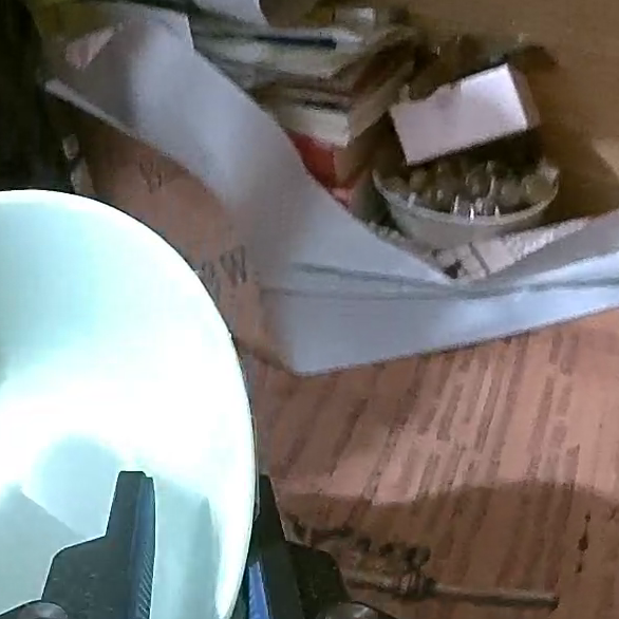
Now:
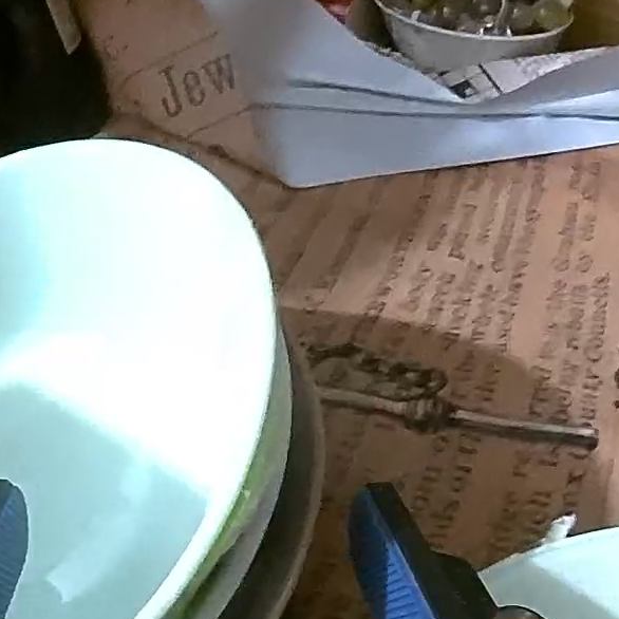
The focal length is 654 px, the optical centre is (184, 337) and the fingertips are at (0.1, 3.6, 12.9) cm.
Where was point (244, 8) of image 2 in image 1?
[255, 195]
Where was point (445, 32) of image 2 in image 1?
[439, 216]
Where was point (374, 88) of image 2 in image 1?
[373, 272]
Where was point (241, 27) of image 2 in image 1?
[252, 215]
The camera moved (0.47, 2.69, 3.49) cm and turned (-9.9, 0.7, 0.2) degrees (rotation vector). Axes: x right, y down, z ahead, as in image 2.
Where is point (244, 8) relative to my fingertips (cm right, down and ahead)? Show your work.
Match in image 1: (255, 195)
Lens distortion: too large to triangulate
Estimated depth ≈ 26.8 cm
Right of the camera ≈ 2.7 cm
Down from the camera ≈ -14.9 cm
From the fingertips = (right, down, depth) - fingertips = (2.7, -14.9, 26.8) - (0.1, 3.6, 12.9) = (2.6, -18.5, 13.9) cm
Between the fingers? no
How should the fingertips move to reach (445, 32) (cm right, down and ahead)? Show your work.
Match in image 1: (439, 216)
Lens distortion: too large to triangulate
Estimated depth ≈ 25.9 cm
Right of the camera ≈ 12.0 cm
Down from the camera ≈ -14.0 cm
From the fingertips = (right, down, depth) - fingertips = (12.0, -14.0, 25.9) - (0.1, 3.6, 12.9) = (11.9, -17.6, 13.0) cm
Between the fingers? no
